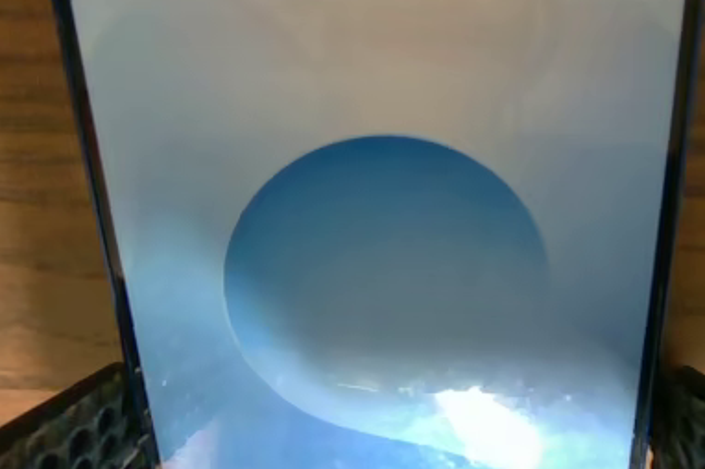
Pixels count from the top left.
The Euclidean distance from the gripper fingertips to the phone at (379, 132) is 0.05 m.
